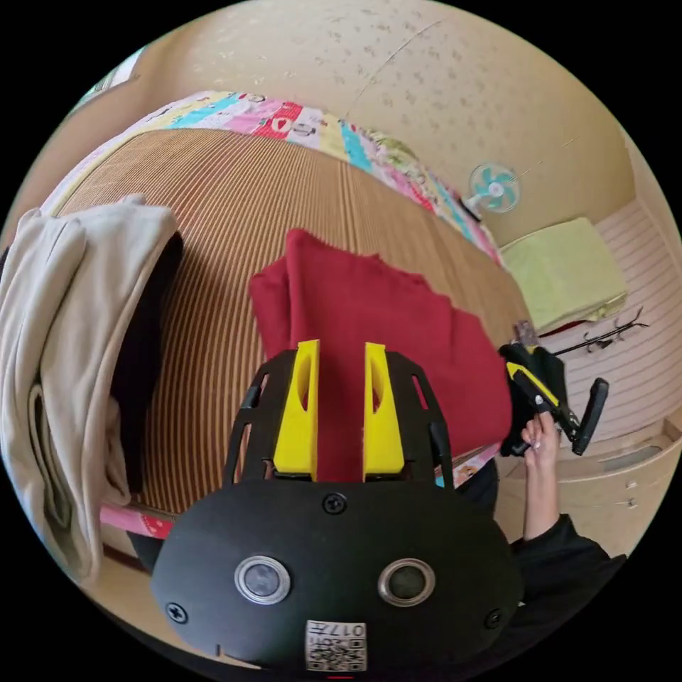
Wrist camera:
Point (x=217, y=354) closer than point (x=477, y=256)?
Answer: Yes.
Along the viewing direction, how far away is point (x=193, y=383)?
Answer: 16.3cm.
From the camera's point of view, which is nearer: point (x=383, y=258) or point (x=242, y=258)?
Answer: Point (x=242, y=258).
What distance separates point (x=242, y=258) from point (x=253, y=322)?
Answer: 9.4cm.
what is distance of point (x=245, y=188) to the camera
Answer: 26.6cm.
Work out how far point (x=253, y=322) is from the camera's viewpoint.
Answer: 21.3cm.
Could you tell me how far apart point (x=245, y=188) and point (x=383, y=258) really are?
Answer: 29.8cm.
